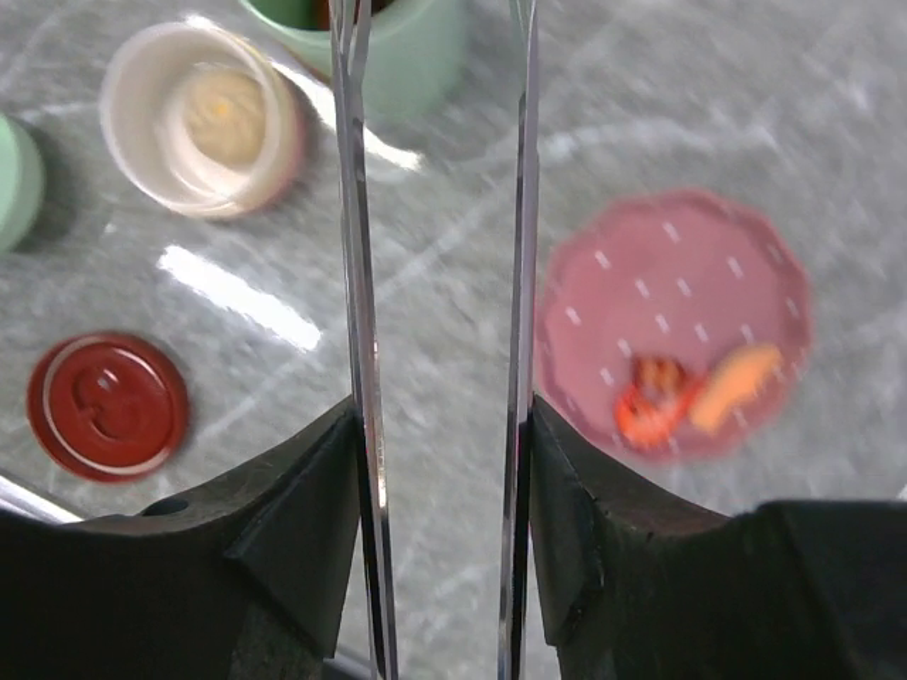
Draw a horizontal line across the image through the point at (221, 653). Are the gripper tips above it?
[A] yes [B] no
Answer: A
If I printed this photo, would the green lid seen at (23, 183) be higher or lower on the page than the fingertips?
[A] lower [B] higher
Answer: B
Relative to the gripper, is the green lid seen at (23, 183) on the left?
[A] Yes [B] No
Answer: A
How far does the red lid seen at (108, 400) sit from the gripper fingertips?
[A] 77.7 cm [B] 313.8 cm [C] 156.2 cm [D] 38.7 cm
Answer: D
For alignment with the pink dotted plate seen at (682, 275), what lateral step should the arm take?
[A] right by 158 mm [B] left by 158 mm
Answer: A
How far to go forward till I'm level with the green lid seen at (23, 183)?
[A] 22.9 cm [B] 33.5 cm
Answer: A
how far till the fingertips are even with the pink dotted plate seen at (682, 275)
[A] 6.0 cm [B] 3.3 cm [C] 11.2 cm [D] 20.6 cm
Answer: D
